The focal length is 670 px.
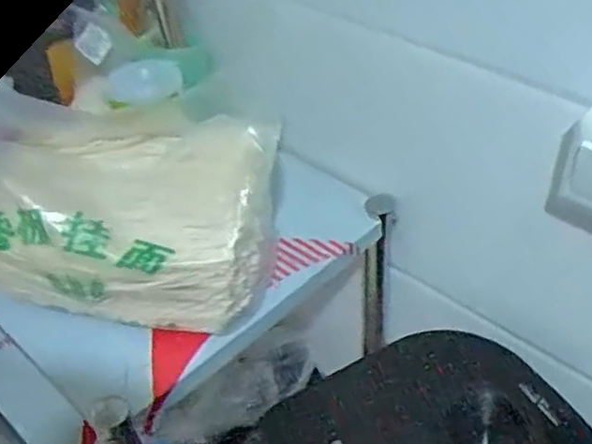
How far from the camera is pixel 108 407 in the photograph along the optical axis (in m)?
0.585

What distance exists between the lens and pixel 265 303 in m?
0.658

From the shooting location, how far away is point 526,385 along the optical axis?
2.017ft

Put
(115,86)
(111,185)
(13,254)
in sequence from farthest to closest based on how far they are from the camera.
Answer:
1. (115,86)
2. (111,185)
3. (13,254)

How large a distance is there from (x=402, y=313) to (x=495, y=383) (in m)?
0.217

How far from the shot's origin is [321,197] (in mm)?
908

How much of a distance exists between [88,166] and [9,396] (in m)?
0.813

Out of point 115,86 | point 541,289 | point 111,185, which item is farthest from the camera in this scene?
point 115,86

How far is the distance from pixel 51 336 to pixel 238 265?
0.755ft

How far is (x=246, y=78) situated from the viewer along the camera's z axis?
0.834m

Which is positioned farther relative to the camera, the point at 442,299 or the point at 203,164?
the point at 442,299

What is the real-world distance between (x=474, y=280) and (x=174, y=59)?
444mm

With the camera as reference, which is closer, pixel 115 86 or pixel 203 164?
pixel 203 164

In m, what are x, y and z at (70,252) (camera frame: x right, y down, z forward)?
(-0.192, 0.026, 0.579)

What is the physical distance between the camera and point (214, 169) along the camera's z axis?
0.644m

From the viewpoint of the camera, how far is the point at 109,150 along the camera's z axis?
2.360ft

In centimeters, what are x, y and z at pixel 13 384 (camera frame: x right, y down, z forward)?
(-54.4, 31.3, 131.0)

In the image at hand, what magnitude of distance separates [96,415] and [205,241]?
17.9cm

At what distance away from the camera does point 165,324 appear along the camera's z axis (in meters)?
0.633

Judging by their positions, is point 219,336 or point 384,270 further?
point 384,270

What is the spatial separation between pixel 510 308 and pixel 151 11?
0.532 meters

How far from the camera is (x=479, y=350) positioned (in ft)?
2.121

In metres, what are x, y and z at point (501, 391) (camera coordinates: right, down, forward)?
(0.191, 0.157, 0.623)
